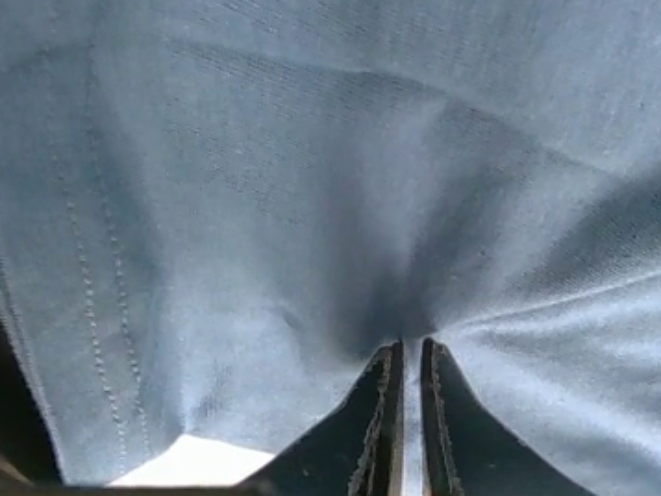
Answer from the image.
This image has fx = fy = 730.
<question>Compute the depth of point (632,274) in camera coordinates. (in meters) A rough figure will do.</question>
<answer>Approximately 0.12 meters</answer>
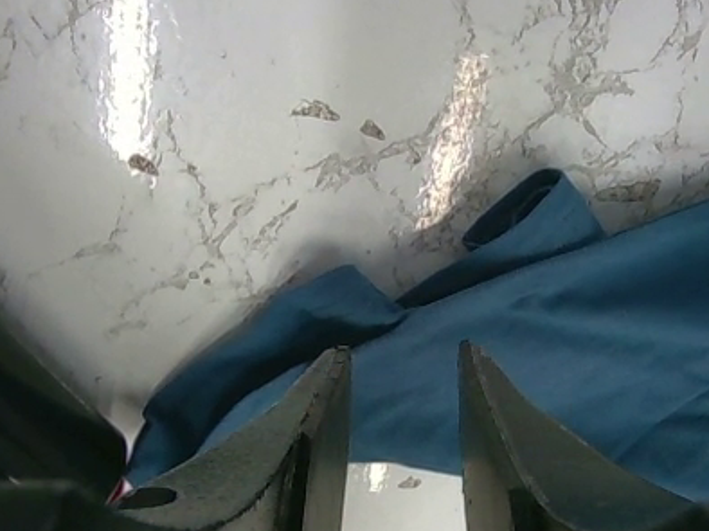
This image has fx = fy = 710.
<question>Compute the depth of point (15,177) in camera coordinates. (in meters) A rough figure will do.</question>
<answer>Approximately 0.25 meters</answer>
